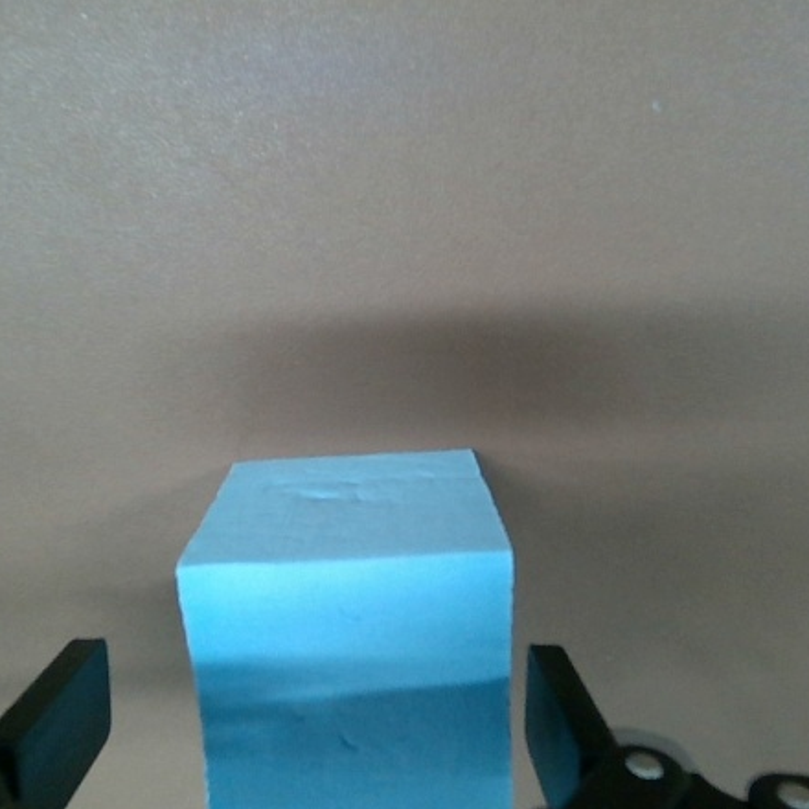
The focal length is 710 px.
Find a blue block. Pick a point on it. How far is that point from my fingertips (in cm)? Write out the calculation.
Where the fingertips would meet: at (323, 659), depth ≈ 16.4 cm
Blue block: at (348, 581), depth ≈ 12.6 cm
Forward = object depth - fingertip depth = 12.6 - 16.4 = -3.8 cm
Right of the fingertips ≈ 0.7 cm
Down from the fingertips ≈ -2.8 cm
Straight-line distance = √(forward² + right² + down²) = √((-3.8)² + 0.7² + (-2.8)²) = 4.8 cm
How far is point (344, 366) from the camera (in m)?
0.18
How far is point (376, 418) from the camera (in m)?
0.18
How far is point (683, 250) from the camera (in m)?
0.17
